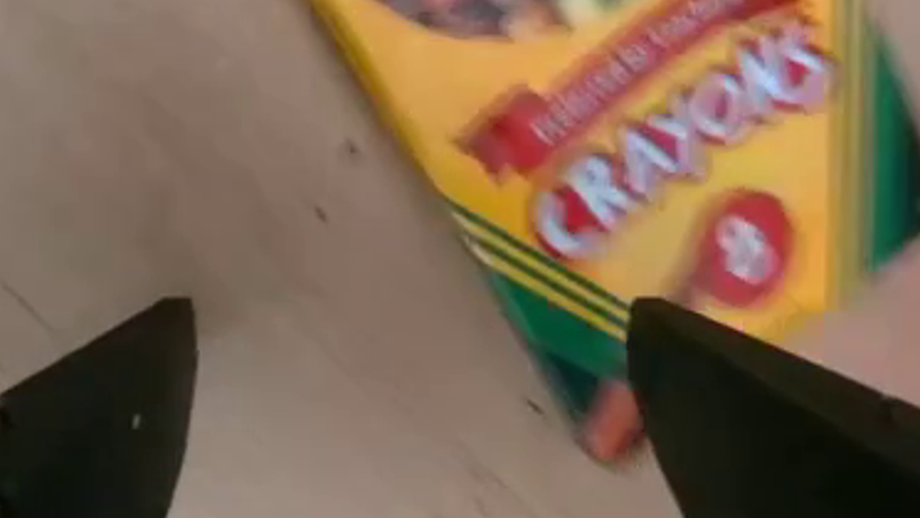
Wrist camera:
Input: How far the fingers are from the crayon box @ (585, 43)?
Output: The distance from the fingertips to the crayon box @ (585, 43) is 4.8 cm.
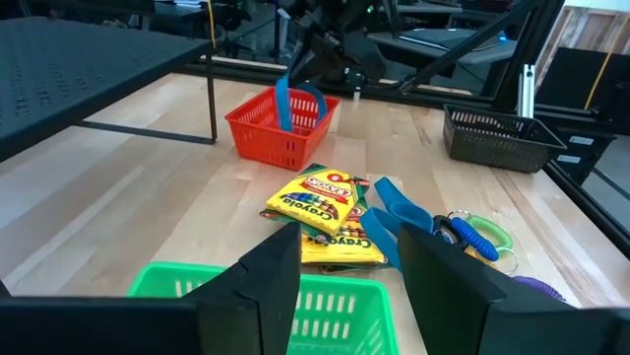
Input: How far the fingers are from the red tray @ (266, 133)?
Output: The distance from the fingertips to the red tray @ (266, 133) is 28.3 cm.
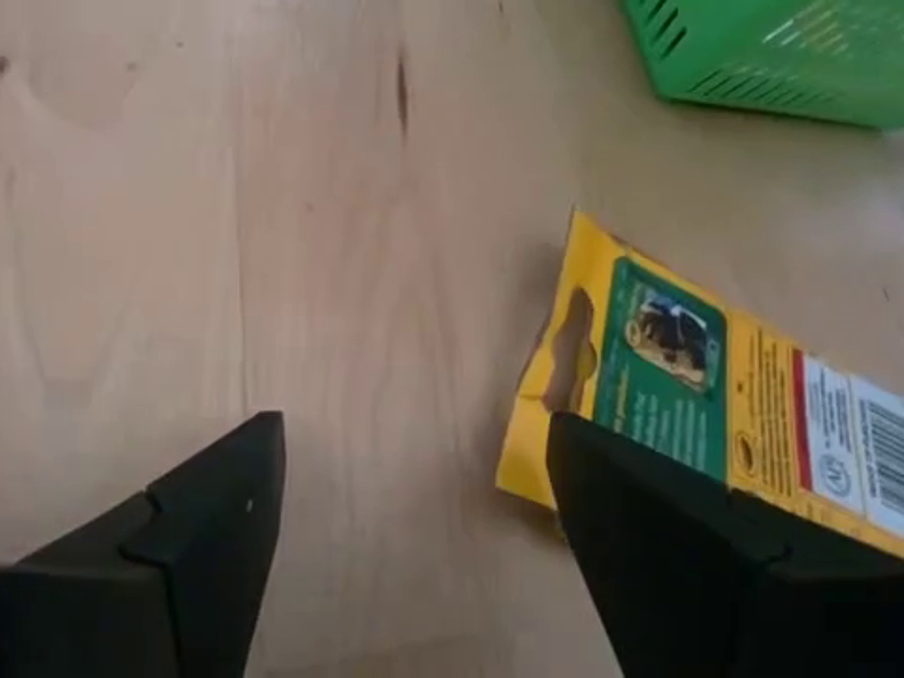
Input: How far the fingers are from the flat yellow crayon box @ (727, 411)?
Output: The distance from the fingertips to the flat yellow crayon box @ (727, 411) is 8.0 cm.
